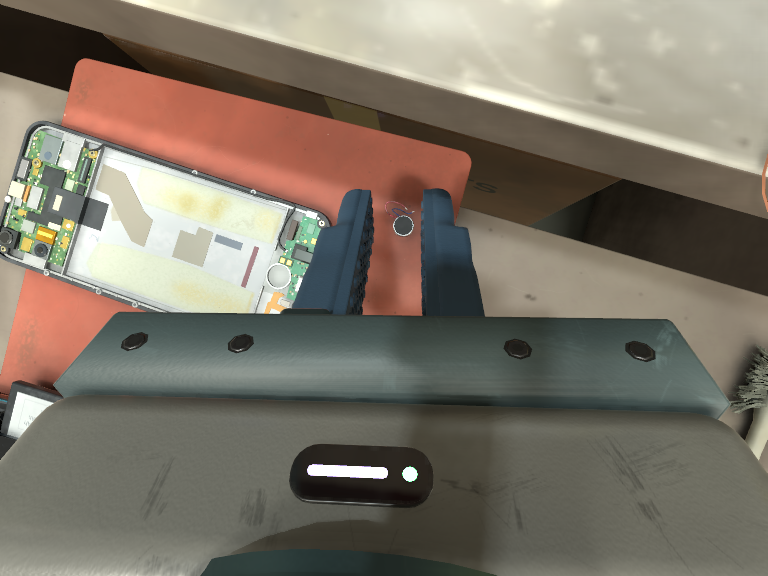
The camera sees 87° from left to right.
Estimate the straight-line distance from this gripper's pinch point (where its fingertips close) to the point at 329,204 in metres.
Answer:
0.048

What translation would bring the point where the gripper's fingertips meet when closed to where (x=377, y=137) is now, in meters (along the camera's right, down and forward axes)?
(-0.009, -0.042, 0.032)

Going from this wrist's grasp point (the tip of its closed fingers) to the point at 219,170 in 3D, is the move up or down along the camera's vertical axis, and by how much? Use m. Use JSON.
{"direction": "up", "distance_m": 0.028}

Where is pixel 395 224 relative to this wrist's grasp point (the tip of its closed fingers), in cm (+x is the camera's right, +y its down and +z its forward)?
(0.0, 0.1, 2.9)

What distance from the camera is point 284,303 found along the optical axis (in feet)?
0.631

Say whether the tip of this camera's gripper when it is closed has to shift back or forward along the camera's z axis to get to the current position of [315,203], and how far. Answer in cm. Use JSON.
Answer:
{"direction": "forward", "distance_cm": 3.5}

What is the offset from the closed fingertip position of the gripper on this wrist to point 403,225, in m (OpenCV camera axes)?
(0.004, 0.001, 0.028)

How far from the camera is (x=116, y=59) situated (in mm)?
490

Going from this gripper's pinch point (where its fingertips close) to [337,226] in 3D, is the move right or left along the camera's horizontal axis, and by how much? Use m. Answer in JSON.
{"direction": "left", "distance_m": 0.021}

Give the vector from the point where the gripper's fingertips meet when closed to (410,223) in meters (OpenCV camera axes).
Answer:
(0.007, 0.000, 0.028)

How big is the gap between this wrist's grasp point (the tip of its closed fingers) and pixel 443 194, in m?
0.021

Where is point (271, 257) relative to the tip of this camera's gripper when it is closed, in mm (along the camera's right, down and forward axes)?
(-60, 16, 34)

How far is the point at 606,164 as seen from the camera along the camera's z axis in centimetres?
7.8

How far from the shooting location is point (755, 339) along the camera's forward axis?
18.4 centimetres

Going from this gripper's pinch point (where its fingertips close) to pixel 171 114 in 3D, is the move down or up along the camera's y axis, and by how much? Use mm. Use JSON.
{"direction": "up", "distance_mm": 56}

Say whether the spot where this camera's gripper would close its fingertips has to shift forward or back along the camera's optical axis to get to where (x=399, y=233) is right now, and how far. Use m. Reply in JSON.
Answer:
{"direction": "forward", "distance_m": 0.029}

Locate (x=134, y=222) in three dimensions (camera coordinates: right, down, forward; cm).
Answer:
(-12.4, -3.2, 19.9)
